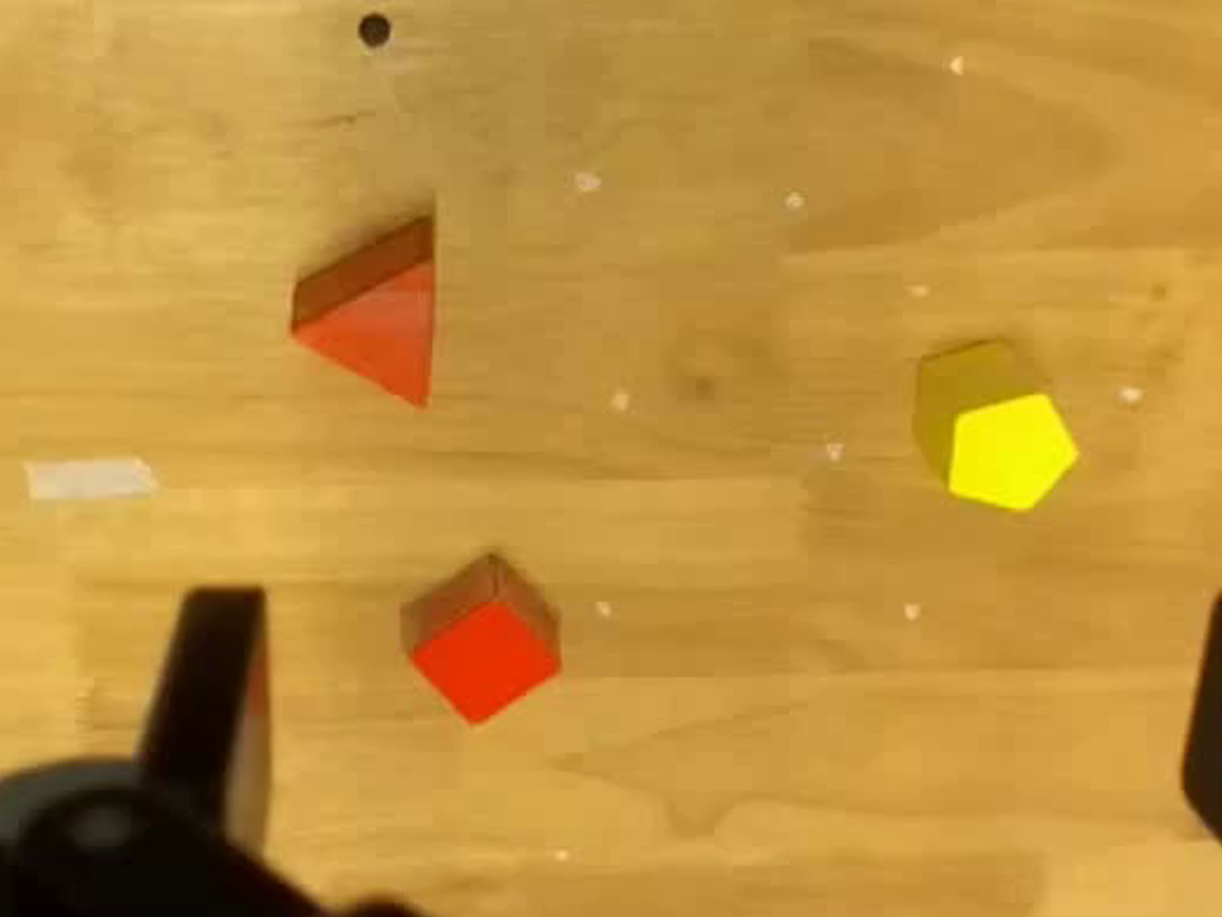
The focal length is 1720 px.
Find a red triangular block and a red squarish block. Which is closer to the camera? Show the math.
Red triangular block: at (365, 299), depth ≈ 51.3 cm
Red squarish block: at (480, 628), depth ≈ 57.9 cm
Depths: 51.3 < 57.9
Answer: red triangular block
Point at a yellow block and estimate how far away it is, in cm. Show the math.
Position in the image: (990, 429)
Edges: (947, 352), (1032, 506)
Size in the image = sqrt((1032 - 947)^2 + (506 - 352)^2) = 176 px
Real size ≈ 5.6 cm
Depth = focal length * real size / size in the image = 1720 * 5.6 / 176 = 54.7 cm
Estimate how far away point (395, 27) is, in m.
0.510
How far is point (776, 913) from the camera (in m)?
0.669
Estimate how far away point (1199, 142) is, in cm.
53.0
